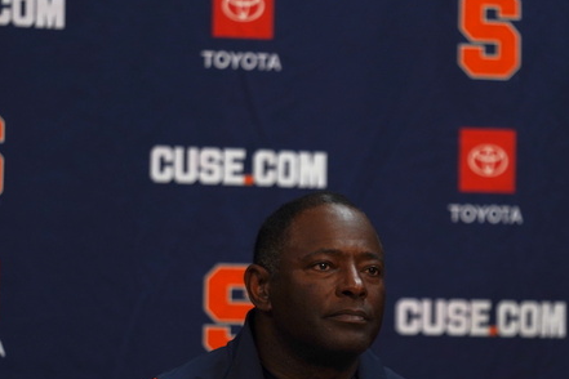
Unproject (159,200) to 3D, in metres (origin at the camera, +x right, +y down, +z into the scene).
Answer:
(-0.35, 0.03, 7.10)

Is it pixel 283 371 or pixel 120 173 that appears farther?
pixel 120 173

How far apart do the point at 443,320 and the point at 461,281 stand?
0.13m

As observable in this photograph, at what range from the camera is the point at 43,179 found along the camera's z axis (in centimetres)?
701

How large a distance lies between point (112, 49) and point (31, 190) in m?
0.46

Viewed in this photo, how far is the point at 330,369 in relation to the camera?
585 centimetres

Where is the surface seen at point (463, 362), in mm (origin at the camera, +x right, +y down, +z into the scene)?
(508, 492, 7251)

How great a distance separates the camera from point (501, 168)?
7.35 meters

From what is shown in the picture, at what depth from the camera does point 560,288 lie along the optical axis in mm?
7336

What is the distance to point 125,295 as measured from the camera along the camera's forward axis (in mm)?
7034

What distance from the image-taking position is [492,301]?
729cm

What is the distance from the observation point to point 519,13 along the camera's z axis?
293 inches

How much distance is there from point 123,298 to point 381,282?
4.24 ft

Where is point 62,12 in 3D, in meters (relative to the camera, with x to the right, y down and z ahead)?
(-0.61, -0.49, 7.09)

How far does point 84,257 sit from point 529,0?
1.52m

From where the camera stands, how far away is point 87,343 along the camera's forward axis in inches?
274

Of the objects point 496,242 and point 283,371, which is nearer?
point 283,371

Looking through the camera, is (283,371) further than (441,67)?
No

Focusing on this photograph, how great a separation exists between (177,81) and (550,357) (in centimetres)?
132

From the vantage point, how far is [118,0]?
715cm

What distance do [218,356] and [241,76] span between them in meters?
1.48
